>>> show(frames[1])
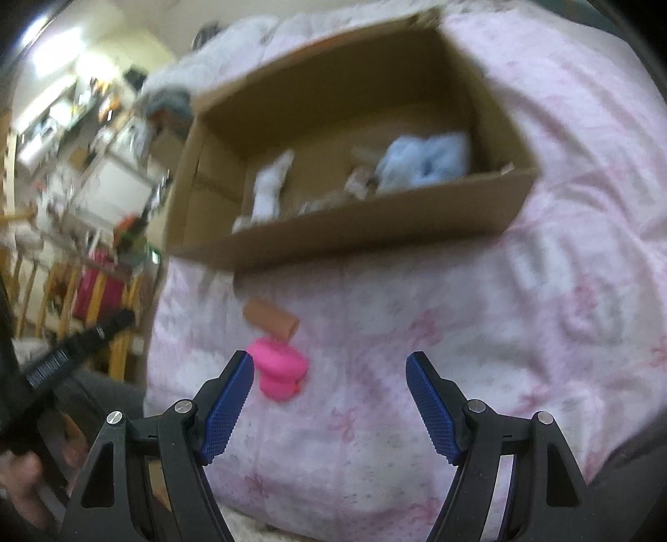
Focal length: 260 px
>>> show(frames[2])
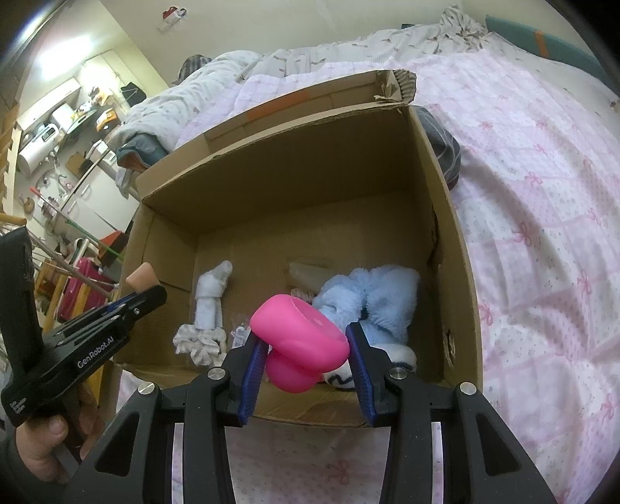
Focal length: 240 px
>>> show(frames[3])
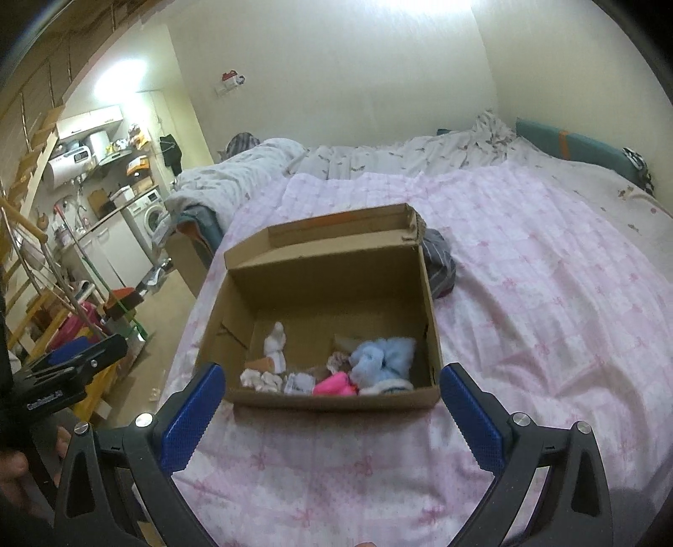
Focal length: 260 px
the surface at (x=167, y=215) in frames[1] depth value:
20cm
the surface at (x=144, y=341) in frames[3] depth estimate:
131cm
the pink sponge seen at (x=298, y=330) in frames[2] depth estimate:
10cm
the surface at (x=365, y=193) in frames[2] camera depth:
22cm
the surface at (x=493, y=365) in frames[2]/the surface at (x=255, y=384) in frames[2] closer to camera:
the surface at (x=255, y=384) in frames[2]
